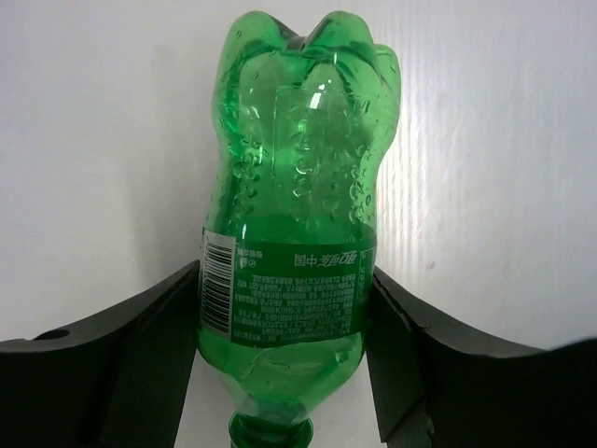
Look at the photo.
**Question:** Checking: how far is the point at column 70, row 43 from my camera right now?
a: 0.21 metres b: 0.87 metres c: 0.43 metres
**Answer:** a

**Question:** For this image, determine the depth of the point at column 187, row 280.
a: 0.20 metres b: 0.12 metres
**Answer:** b

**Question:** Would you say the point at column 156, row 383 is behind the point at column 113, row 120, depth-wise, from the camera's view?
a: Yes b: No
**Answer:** b

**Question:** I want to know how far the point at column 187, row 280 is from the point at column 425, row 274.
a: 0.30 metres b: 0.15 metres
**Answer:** b

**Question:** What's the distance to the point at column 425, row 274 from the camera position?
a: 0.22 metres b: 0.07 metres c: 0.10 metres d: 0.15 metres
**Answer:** a

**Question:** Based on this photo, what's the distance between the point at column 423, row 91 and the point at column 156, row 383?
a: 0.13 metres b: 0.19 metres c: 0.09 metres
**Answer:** b

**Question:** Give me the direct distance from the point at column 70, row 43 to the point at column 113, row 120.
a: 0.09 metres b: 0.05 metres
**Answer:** b

